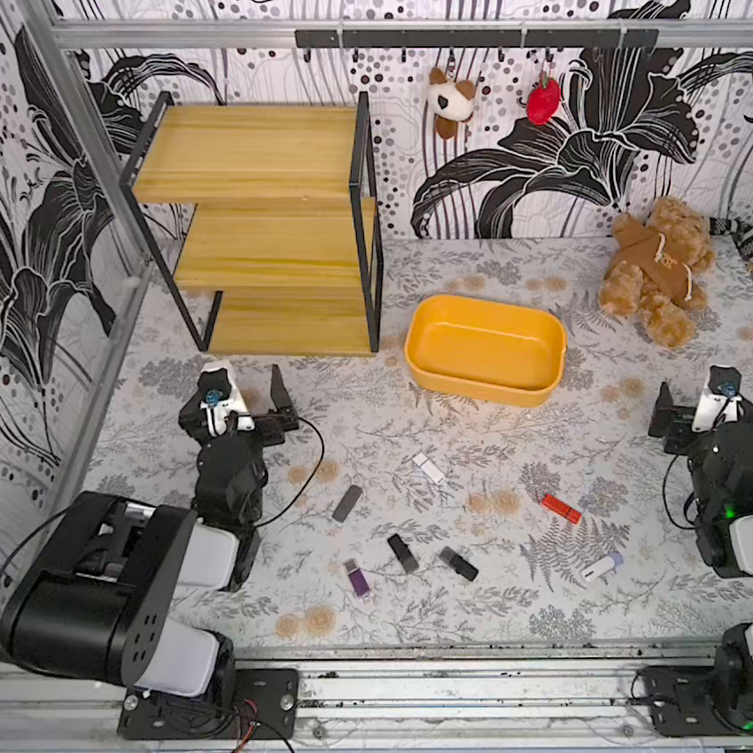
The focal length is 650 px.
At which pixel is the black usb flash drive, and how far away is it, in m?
(396, 543), 0.874 m
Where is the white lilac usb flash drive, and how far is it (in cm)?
(605, 565), 85.1 cm
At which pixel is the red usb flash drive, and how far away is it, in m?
(556, 504), 0.903 m
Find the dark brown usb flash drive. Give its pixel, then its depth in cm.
(447, 555), 86.3 cm
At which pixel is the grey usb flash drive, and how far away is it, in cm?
(350, 500), 92.2 cm
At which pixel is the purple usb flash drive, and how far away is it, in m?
(358, 577), 0.847 m
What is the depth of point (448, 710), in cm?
75.6
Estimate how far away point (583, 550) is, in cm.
86.8
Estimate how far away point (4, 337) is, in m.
0.873
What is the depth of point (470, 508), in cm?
90.8
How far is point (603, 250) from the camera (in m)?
1.228
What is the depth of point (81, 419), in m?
1.060
